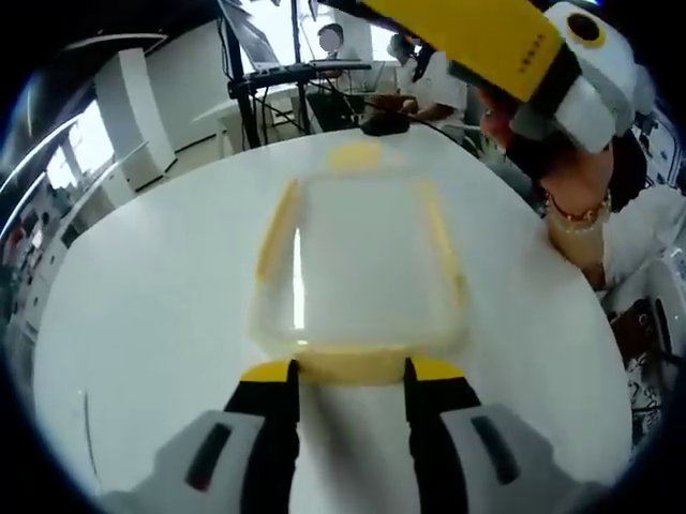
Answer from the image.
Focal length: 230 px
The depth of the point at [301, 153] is 32.2 centimeters.
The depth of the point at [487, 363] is 11.1 centimeters.
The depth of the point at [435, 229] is 18.8 centimeters.
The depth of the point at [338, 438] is 9.4 centimeters.
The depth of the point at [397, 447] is 8.7 centimeters.
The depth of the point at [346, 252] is 18.0 centimeters.
